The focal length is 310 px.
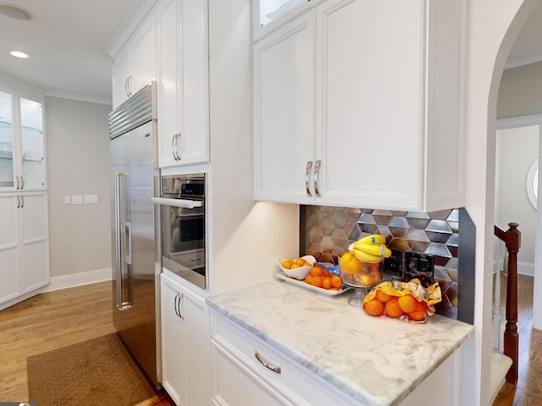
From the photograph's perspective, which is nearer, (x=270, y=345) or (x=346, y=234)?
(x=270, y=345)

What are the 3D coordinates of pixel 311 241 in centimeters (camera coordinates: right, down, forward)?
(24, 22, 182)

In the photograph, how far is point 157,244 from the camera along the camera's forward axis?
1.96m

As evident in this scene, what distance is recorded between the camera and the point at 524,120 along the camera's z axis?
9.37 ft

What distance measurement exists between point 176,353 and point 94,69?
9.40 feet

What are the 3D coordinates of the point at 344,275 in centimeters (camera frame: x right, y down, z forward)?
(32, 32, 137)

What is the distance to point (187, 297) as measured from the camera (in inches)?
67.1

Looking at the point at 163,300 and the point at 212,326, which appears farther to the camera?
the point at 163,300

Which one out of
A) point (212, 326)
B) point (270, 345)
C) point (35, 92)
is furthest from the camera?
point (35, 92)

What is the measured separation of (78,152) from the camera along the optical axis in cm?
419

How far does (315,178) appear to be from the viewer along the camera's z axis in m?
1.26

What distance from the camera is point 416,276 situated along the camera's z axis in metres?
1.34

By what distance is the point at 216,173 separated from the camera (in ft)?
4.90

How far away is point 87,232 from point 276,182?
3.84m

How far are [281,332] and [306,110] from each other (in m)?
0.88

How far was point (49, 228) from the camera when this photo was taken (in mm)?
4017

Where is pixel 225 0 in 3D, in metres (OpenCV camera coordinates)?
(-0.22, -0.98, 1.47)

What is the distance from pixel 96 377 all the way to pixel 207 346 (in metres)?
1.33

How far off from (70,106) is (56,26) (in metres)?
2.12

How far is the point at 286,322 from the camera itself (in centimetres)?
120

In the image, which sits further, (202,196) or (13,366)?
(13,366)

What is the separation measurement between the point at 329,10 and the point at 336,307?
121 centimetres

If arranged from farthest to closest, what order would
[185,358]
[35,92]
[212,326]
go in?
[35,92] > [185,358] > [212,326]
